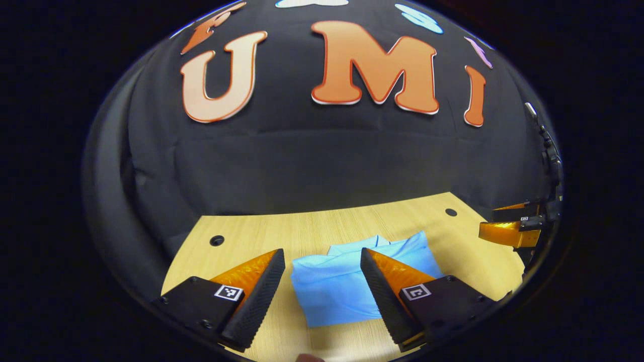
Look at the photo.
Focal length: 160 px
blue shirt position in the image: (x=334, y=289)
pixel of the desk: (x=261, y=234)
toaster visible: No
